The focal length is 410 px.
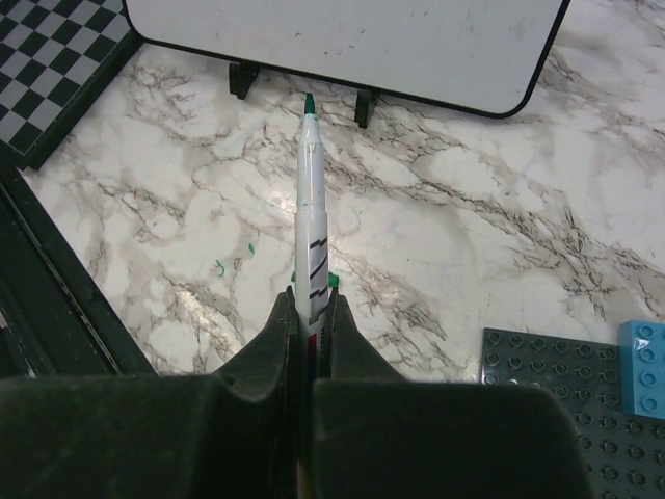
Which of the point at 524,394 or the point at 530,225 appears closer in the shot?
the point at 524,394

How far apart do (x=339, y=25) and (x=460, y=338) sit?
0.964 ft

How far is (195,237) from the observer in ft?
1.362

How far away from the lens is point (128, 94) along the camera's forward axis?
0.501 meters

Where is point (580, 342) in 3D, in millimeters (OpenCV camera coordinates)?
(187, 69, 308)

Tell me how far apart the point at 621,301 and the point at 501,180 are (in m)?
0.138

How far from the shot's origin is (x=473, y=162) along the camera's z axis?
1.246 feet

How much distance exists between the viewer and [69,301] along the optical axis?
1.396 feet

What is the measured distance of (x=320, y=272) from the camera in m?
0.118

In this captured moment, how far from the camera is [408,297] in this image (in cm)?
35.2

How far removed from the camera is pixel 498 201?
36.3 centimetres

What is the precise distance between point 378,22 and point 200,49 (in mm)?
191

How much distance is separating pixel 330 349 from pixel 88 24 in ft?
2.045

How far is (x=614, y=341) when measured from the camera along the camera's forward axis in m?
0.310

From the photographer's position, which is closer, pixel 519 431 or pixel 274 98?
pixel 519 431

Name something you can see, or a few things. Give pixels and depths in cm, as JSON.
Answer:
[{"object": "white marker", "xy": [309, 208], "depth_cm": 11.6}, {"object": "blue brick", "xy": [644, 364], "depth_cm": 27.6}]

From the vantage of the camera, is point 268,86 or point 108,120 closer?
point 268,86

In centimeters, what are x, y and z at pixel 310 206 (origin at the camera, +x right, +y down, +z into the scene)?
(-0.7, -1.3, 11.6)
